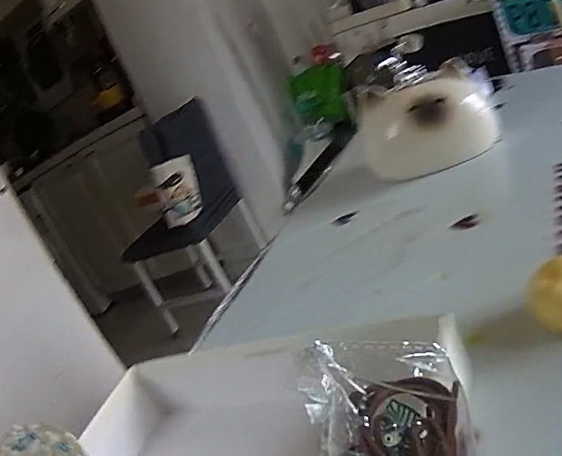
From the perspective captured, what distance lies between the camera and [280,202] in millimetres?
2436

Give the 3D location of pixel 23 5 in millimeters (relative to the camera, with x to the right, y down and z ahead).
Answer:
(-1320, -1151, 2576)

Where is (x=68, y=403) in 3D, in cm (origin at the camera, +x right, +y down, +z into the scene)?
(-56.5, 41.4, 139.7)

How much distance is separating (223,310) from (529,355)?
13.65 inches

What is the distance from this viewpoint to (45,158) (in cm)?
297.8

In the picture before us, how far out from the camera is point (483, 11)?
72.11 inches

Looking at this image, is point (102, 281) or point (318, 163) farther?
point (102, 281)

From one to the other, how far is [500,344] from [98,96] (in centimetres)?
255.2

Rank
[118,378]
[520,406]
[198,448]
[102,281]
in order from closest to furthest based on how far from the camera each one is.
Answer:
[520,406]
[198,448]
[118,378]
[102,281]

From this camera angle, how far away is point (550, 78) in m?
0.900

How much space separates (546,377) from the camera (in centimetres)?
31.6

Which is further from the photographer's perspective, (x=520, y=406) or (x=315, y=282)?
(x=315, y=282)

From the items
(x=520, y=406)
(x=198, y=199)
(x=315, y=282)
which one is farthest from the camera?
(x=198, y=199)

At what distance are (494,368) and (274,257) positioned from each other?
1.204 feet

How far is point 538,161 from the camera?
0.609 m

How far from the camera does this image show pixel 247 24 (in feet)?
7.990

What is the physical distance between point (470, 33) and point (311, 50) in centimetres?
89.3

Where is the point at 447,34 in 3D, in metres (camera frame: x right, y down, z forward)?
(0.544, -0.706, 1.941)

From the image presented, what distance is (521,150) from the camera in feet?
2.156

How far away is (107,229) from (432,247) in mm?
2546

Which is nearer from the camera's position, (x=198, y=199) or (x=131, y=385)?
(x=131, y=385)

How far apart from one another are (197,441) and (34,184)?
2825 mm

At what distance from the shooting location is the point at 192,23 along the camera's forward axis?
2.178 meters
